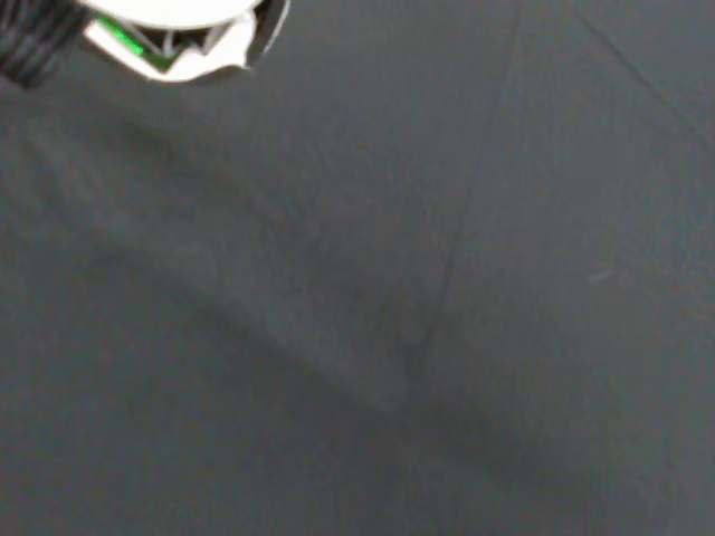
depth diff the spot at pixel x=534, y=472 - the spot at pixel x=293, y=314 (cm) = 6
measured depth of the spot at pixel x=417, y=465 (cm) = 36
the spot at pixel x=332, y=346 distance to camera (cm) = 35
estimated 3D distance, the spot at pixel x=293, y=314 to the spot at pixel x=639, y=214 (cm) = 35
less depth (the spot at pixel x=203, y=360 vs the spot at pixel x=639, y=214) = spot at pixel x=203, y=360
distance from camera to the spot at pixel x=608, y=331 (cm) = 49
